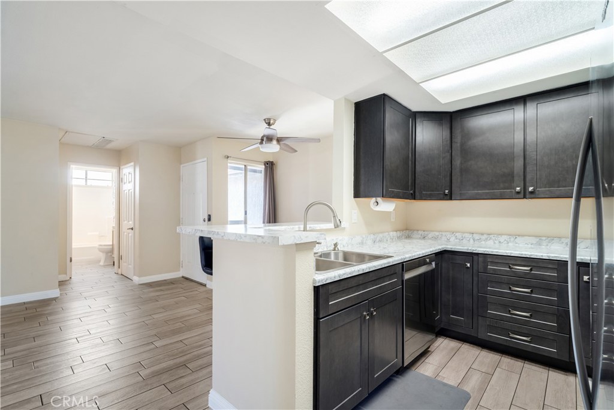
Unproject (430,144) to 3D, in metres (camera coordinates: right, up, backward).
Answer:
(1.40, 0.69, -3.14)

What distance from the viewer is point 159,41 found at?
2027mm

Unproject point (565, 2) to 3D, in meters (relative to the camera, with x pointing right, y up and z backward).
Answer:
(1.41, 1.10, -1.50)

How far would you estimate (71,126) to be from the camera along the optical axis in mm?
4043

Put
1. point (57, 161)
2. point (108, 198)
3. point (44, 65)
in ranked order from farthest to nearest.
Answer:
point (108, 198) → point (57, 161) → point (44, 65)

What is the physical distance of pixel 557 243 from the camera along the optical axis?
270 cm

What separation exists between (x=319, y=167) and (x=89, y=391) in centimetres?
405

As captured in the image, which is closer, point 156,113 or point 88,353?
point 88,353

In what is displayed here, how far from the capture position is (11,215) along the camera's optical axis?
12.4ft

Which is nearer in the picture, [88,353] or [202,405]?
[202,405]

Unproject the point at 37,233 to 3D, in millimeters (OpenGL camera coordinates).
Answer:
(-3901, -408, -3994)

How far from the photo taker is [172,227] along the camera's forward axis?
536 cm

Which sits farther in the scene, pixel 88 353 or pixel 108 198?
pixel 108 198

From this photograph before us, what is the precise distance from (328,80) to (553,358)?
2943 millimetres

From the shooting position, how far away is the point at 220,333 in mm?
1764

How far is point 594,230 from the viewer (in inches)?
34.2

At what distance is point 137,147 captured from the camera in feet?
16.4

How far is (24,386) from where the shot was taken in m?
2.02

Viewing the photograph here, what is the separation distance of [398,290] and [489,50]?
1.84 m

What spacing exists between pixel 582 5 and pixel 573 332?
1.76m

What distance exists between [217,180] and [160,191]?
136 centimetres

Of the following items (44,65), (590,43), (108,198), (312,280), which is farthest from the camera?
(108,198)

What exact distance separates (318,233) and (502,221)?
2695mm
